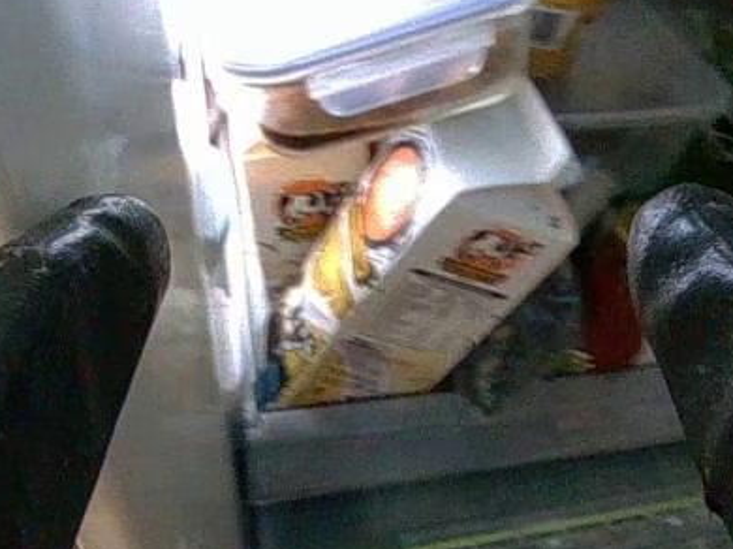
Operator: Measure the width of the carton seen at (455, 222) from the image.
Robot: 0.090 m
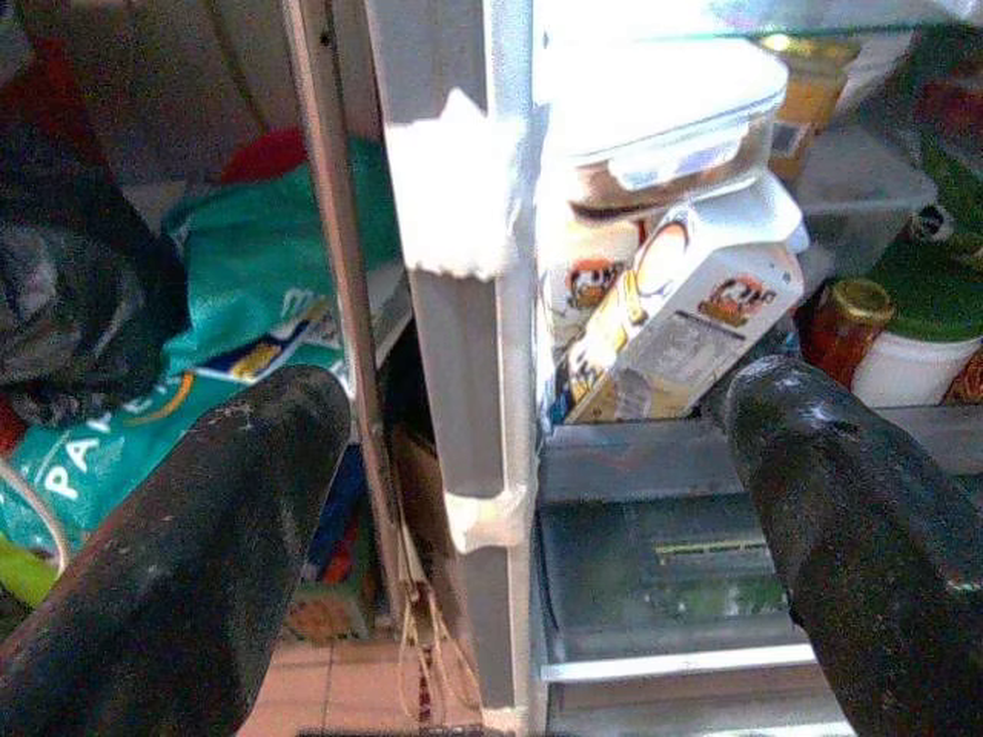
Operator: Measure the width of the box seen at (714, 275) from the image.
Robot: 0.086 m
